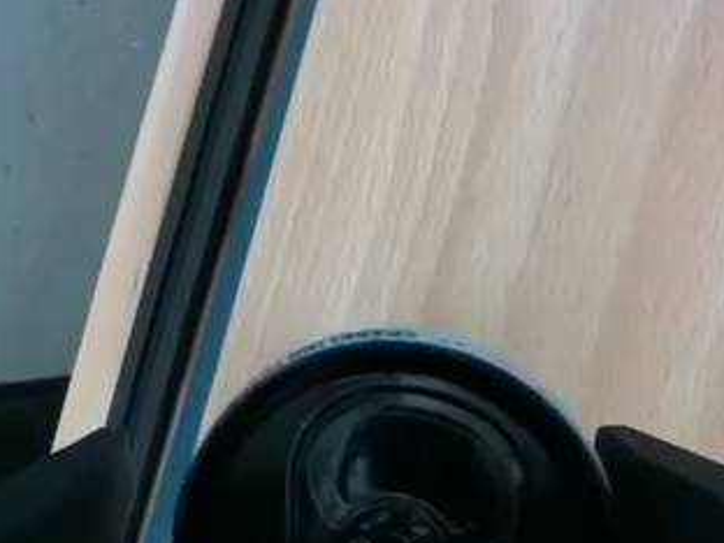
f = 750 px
Is the spot at <356, 216> out past 100 millimetres from the camera?
Answer:
yes
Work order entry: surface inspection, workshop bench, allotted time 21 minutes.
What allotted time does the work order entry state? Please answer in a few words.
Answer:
21 minutes
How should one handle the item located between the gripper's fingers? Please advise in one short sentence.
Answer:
Grip it gently around its sides and keep it level, so that its thin wall is not dented.
Does the black-topped can at <400, 532> sit beyond the 200 millimetres mark from the camera?
Answer:
no
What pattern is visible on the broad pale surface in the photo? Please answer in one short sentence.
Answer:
The surface displays a light wood grain with elongated streaks.
Depth check: which is nearer the camera, the spot at <332, 516> or the spot at <704, 54>?
Answer:
the spot at <332, 516>
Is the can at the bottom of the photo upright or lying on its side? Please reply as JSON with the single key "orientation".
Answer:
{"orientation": "upright"}
